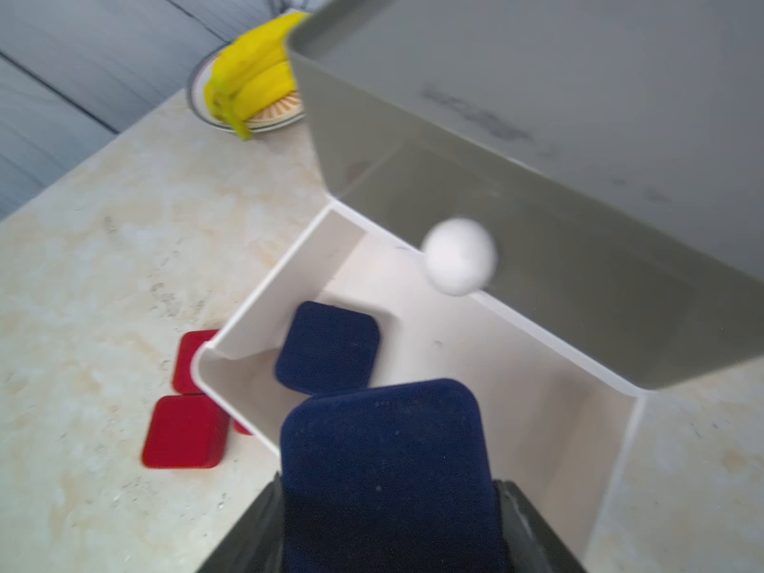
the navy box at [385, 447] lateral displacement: 0.2 cm left.
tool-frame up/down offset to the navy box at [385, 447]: 1.3 cm up.
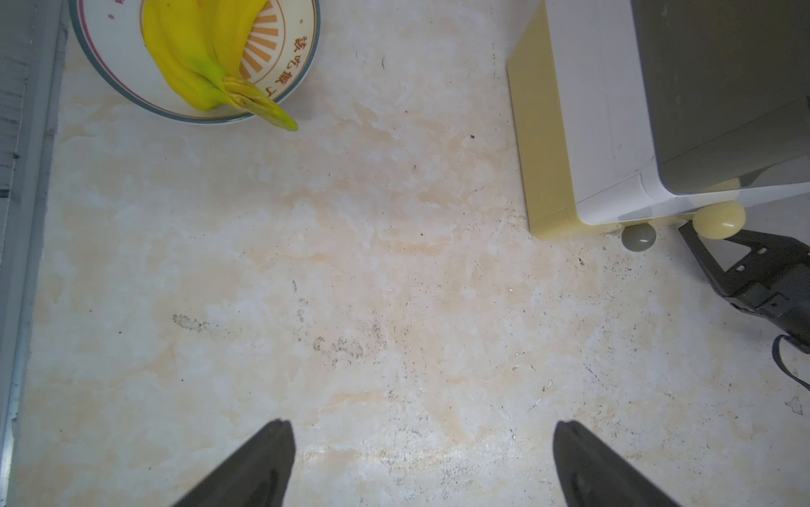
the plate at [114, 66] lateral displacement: 25.8 cm left.
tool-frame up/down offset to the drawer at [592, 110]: 9.2 cm up.
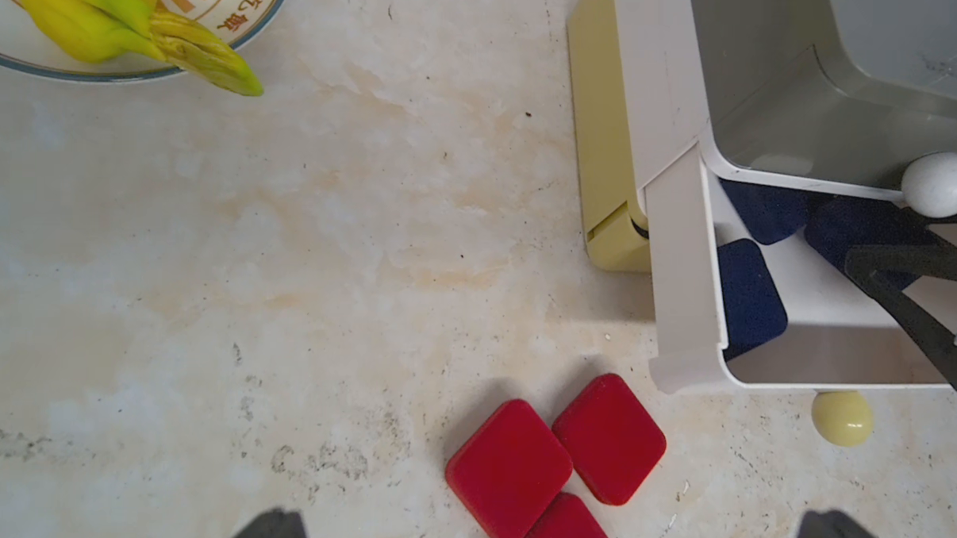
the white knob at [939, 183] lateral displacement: 18.1 cm right.
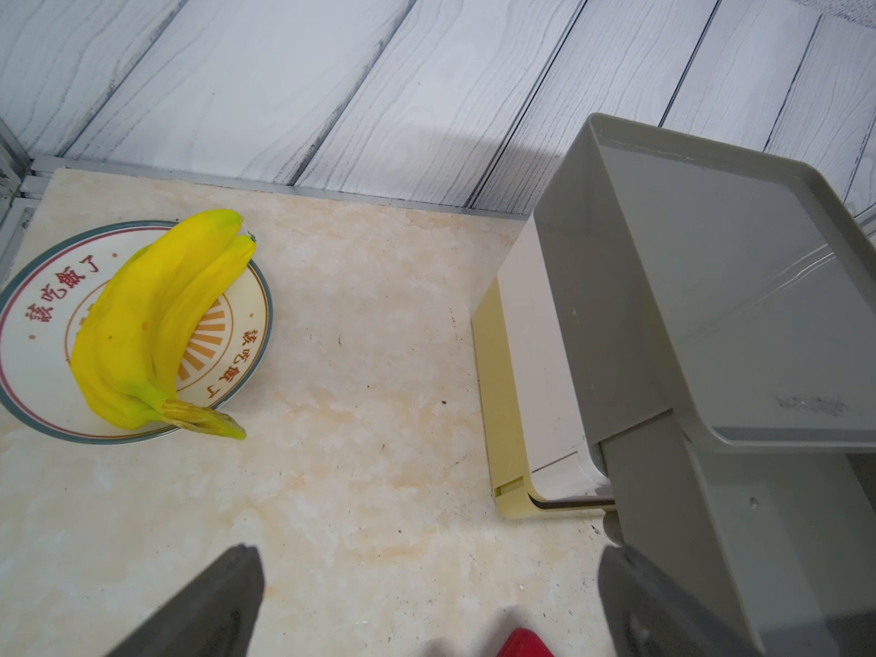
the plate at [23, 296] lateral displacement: 31.7 cm left.
